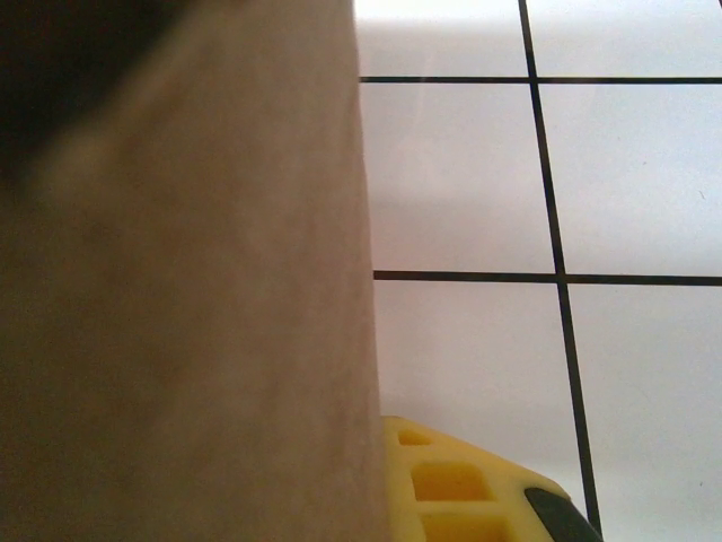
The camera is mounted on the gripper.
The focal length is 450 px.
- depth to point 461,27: 0.223 m
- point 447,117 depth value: 0.203 m
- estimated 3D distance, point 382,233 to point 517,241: 0.054 m
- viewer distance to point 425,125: 0.202 m
